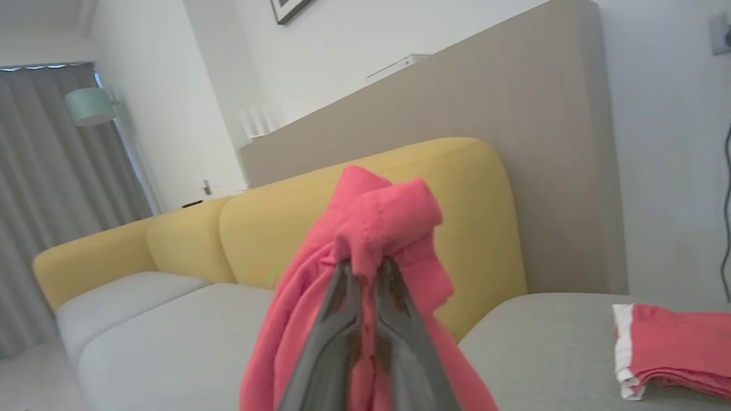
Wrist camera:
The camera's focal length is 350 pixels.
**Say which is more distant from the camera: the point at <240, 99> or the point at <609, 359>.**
The farther one is the point at <240, 99>.

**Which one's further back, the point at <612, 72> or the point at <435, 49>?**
The point at <435, 49> is the farther one.

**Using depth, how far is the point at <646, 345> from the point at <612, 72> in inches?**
Best guess: 29.7 in.

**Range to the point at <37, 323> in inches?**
94.5 in or so.

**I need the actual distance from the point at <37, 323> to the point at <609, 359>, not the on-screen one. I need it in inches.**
They're about 136.6 in apart.

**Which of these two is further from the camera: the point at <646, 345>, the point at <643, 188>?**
the point at <643, 188>

